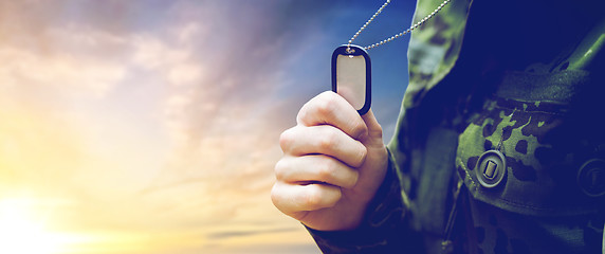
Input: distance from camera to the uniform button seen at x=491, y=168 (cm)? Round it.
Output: approx. 50cm
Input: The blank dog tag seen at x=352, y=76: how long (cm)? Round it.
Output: approx. 5cm
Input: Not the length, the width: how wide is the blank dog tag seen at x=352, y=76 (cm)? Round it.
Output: approx. 3cm
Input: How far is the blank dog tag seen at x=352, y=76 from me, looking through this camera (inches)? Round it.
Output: approx. 20in
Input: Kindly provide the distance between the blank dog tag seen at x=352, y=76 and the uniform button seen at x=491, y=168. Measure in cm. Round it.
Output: approx. 11cm
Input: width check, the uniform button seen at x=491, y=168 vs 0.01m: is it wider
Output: yes
